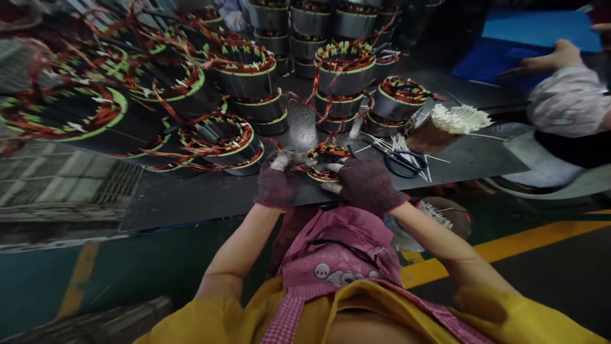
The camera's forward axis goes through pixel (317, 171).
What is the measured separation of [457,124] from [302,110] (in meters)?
0.414

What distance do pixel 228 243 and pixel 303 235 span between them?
0.258m

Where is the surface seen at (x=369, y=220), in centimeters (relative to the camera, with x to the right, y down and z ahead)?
(17.4, 21.9, 49.9)

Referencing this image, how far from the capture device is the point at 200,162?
1.097 ft

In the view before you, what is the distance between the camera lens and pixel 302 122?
1.575ft

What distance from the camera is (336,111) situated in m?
0.351

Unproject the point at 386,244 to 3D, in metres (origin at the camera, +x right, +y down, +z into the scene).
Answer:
(0.221, 0.311, 0.474)

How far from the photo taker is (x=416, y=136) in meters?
0.396

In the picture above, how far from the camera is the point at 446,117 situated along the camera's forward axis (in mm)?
307

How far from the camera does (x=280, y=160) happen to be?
0.266 metres

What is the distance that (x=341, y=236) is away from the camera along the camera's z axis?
46.1cm

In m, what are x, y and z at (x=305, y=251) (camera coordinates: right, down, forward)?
(-0.034, 0.307, 0.429)

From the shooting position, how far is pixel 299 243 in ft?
1.461

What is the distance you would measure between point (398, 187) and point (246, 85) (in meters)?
0.434

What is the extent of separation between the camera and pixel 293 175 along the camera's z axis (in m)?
0.290
